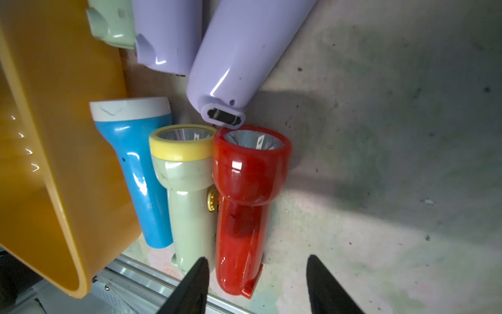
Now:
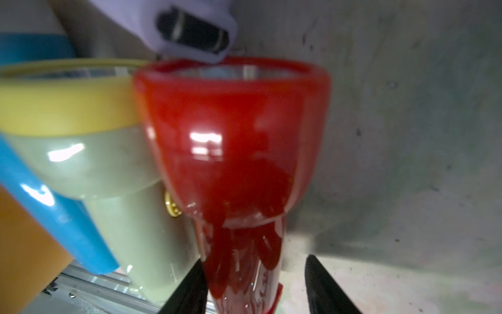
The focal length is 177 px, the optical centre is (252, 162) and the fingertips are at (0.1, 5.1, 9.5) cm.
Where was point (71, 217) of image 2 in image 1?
[153, 205]
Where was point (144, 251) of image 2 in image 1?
[191, 228]
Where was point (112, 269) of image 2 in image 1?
[164, 244]
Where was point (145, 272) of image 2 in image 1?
[189, 241]
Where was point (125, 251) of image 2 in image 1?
[181, 226]
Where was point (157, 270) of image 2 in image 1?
[195, 241]
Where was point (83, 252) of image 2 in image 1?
[151, 230]
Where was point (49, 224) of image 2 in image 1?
[139, 209]
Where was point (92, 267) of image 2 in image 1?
[153, 243]
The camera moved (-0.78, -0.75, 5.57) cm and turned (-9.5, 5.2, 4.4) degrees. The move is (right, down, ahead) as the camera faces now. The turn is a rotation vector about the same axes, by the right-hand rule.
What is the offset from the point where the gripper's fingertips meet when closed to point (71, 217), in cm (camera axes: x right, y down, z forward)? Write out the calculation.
Match in image 1: (153, 205)
Lens distortion: small
With the camera's turn undone = (153, 205) rotated by (9.5, -5.2, -4.4) degrees = (137, 185)
Shift in x = 137 - 71 = 66 px
Pixels from centre = 137 - 252 = -115 px
Depth = (focal length * move right - pixels from centre * move ahead) / shift = (177 * (-0.78) - (-115) * 5.57) / 66 = (-138.06 - (-640.55)) / 66 = 502.49 / 66 = 7.6 cm
Right of the camera: about -7.9 cm
Down from the camera: about 2.2 cm
From the fingertips = (right, down, depth) - fingertips = (-7.9, 2.2, 7.6) - (0.1, 5.1, 9.5) = (-8.0, -2.9, -1.9) cm
If I closed now, would that point be between the fingertips? no
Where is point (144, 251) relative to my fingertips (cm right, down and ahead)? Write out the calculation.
Match in image 1: (191, 228)
Lens distortion: small
With the camera's turn undone = (191, 228) rotated by (9.5, -5.2, -4.4) degrees = (180, 203)
Shift in y = 203 - 251 = -48 px
Pixels from centre = 203 - 162 = 41 px
Depth = (focal length * move down - pixels from centre * move ahead) / shift = (177 * (-0.75) - 41 * 5.57) / (-48) = (-132.75 - 228.37) / (-48) = -361.12 / (-48) = 7.5 cm
Right of the camera: about -4.7 cm
Down from the camera: about 3.5 cm
From the fingertips = (right, down, depth) - fingertips = (-4.7, 3.5, 7.5) - (0.1, 5.1, 9.5) = (-4.8, -1.6, -2.0) cm
If I closed now, would that point be between the fingertips? no
